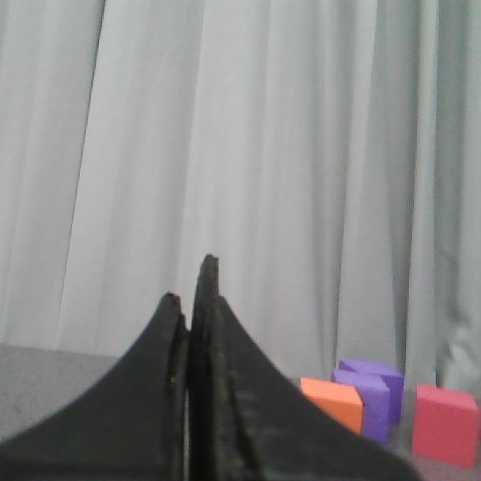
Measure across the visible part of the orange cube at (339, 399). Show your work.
Actual size ≈ 7.3 cm
Edge pixels: (309, 378), (363, 416)
Size in the image = √((363 - 309)² + (416 - 378)²) = 66 px
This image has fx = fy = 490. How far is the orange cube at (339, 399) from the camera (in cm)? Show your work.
Depth = focal length × actual size / size in the image = 490 × 7.3 / 66 = 54.2 cm
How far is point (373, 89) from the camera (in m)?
0.764
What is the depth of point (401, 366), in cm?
78.0
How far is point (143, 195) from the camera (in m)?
0.801
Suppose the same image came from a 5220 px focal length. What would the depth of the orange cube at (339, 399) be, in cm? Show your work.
Depth = focal length × actual size / size in the image = 5220 × 7.3 / 66 = 577.4 cm
